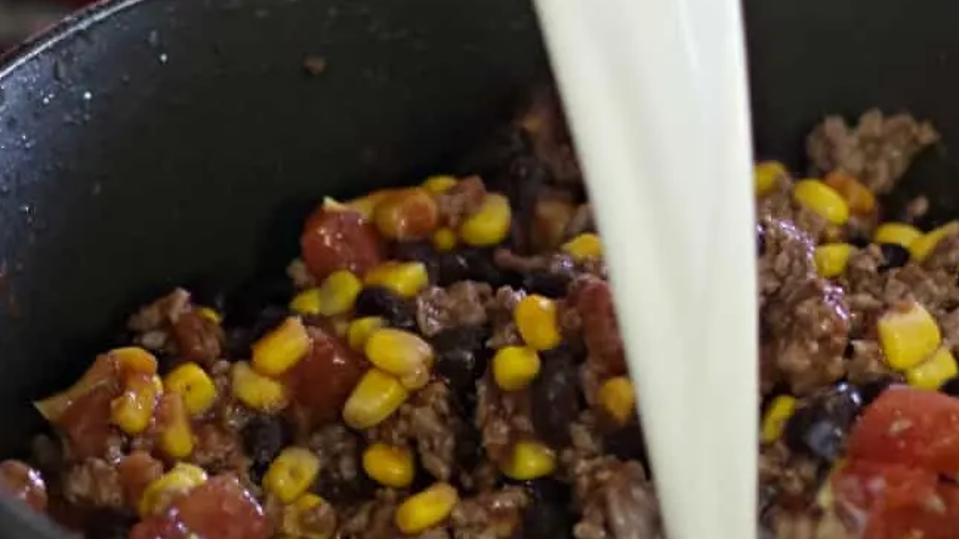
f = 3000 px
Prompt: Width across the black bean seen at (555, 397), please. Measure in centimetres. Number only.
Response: 0.7

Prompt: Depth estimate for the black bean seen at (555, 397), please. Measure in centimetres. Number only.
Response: 41.1

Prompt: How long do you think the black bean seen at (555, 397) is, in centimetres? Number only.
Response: 1.3

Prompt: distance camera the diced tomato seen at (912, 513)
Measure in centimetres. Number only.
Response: 38.1

